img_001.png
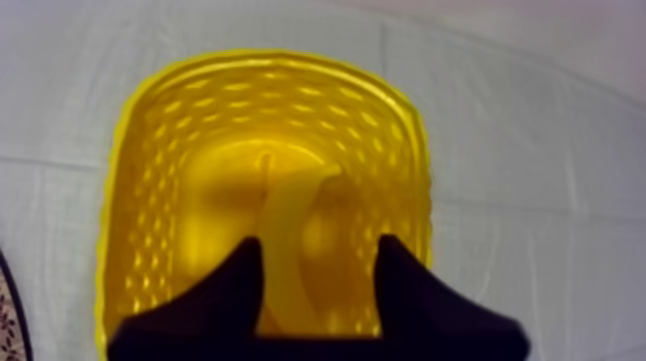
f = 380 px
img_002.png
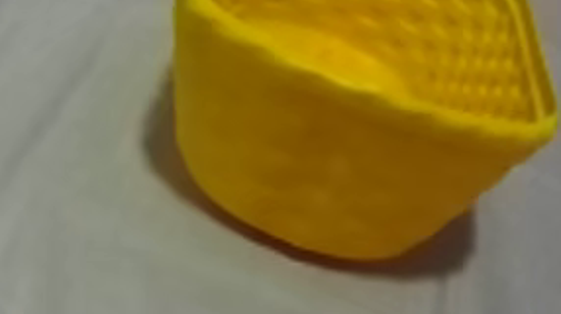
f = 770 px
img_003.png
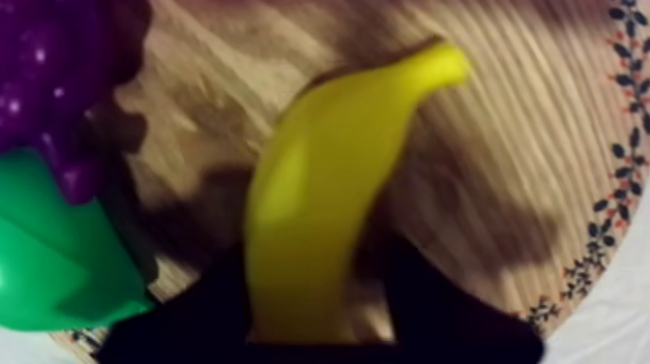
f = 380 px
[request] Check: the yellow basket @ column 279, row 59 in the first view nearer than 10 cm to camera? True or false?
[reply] false
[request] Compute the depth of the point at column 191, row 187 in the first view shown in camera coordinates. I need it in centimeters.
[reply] about 26.2 cm
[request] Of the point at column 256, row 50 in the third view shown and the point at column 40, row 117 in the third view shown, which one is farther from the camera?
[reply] the point at column 256, row 50 in the third view shown
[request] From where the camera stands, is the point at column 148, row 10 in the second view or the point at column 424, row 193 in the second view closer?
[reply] the point at column 424, row 193 in the second view
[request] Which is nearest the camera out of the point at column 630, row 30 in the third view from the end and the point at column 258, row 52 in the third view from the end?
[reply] the point at column 258, row 52 in the third view from the end
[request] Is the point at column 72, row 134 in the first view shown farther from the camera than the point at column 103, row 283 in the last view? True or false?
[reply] true
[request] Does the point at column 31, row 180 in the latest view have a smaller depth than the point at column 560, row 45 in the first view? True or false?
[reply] true
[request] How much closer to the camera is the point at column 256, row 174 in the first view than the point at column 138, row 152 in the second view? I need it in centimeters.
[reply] 9.1 cm
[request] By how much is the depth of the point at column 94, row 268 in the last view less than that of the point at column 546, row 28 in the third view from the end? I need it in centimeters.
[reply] 26.8 cm
